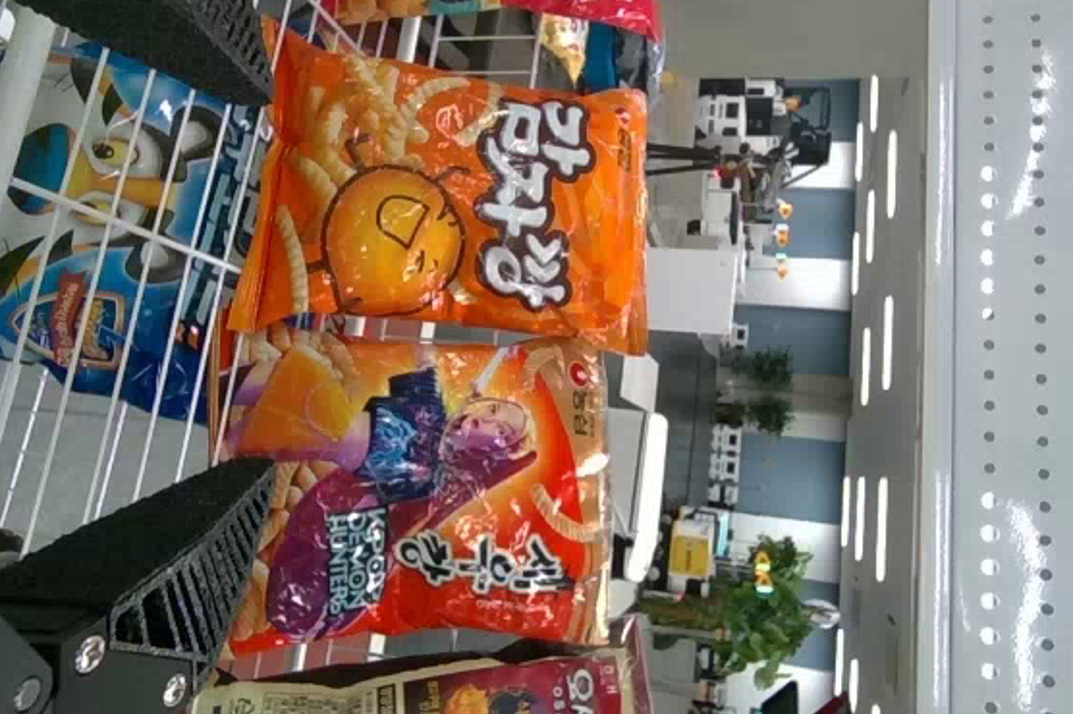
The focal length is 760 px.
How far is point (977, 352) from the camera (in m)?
0.40
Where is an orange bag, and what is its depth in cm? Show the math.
Pixel: (431, 195)
Endpoints: (263, 182), (644, 204)
Size in pixels = sqrt((644 - 263)**2 + (204 - 182)**2) = 382 px
True size ~ 21.3 cm
Distance from the camera = focal length * true size / size in pixels = 760 * 21.3 / 382 = 42.4 cm
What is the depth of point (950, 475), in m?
0.39
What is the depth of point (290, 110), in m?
0.40
